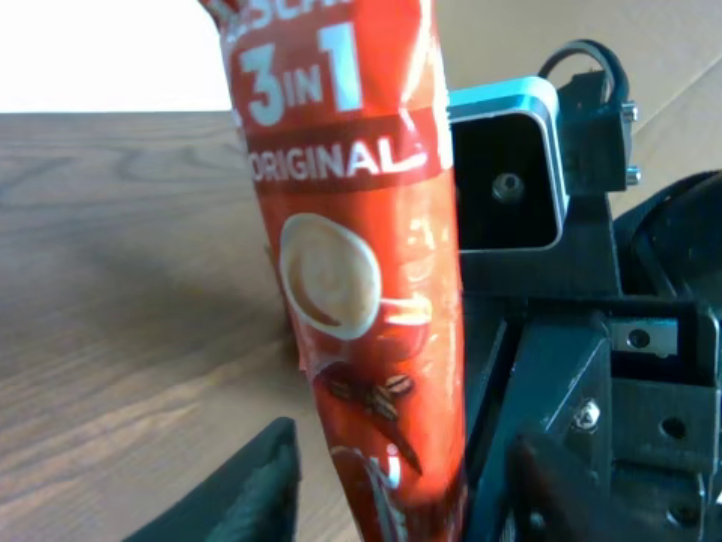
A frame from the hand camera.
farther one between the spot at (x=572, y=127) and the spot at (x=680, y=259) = the spot at (x=680, y=259)
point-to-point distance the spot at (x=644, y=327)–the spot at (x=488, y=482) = 2.8 inches
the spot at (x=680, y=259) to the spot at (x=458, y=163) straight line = 4.1 inches
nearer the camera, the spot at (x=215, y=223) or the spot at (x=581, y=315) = the spot at (x=581, y=315)
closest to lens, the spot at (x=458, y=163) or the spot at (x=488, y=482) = the spot at (x=488, y=482)
